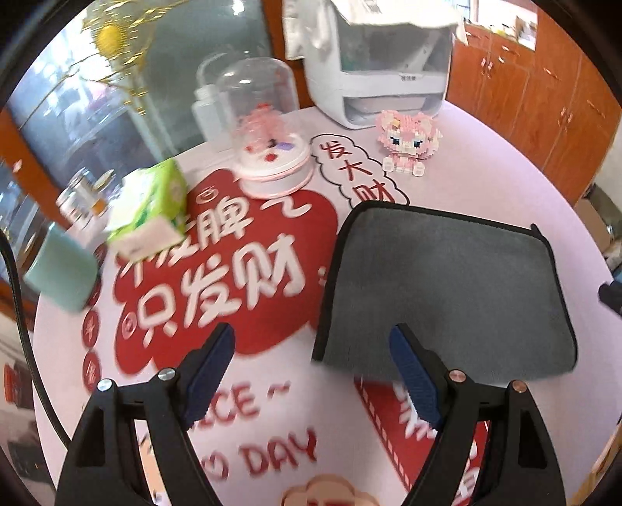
Of the two, point 333,96 and point 209,457, which is closest to the camera?
=> Point 209,457
What is the distance between the camera and point 260,335 (cm)? A rough figure will do.
=> 21 centimetres
How much distance separates the camera from point 377,196 (cm)? A rough figure will do.
=> 28 centimetres
Measure how far point 209,457 and point 333,96 are from each other. Give it in cm. A rough figure will do.
=> 49 centimetres
Guess how far point 155,339 is from the lens. Give it in cm. A rough figure will do.
=> 22 centimetres
How far is point 465,369 from where the picture was taken (cm)? A rough figure will do.
=> 15 centimetres
From the camera, how far is point 393,287 (cm)? A rough figure will do.
=> 20 centimetres
